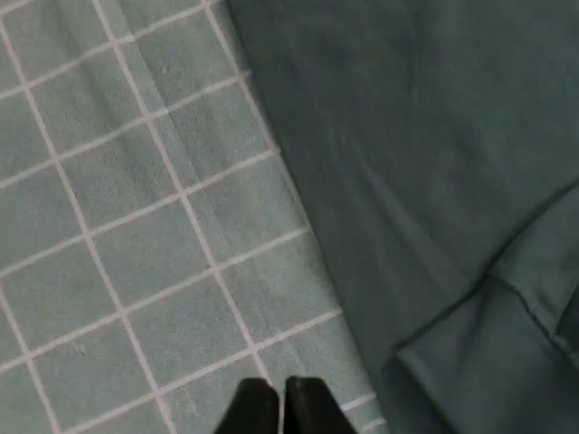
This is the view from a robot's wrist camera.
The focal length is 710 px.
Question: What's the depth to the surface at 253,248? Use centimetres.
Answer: Depth: 31.8 centimetres.

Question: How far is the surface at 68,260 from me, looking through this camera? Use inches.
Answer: About 12.7 inches from the camera.

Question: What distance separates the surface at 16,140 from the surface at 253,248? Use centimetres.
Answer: roughly 12.4 centimetres

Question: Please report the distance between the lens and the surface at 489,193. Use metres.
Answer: It's 0.317 metres away.

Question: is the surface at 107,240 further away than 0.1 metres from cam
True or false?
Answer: true

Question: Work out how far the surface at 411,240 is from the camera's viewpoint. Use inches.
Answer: Somewhere near 12.4 inches.

